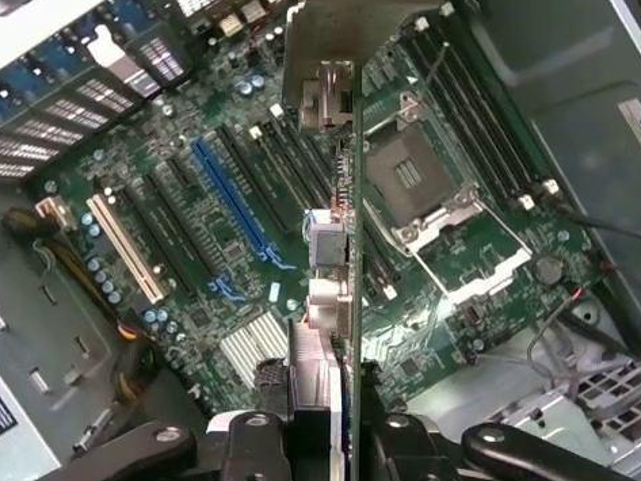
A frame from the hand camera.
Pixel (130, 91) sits 32.7 cm from the camera.
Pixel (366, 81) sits 37.6 cm from the camera.
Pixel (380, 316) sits 39.2 cm from the camera.
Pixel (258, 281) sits 38.3 cm from the camera.
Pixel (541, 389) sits 41.7 cm from the camera.
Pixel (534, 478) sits 9.4 cm from the camera.
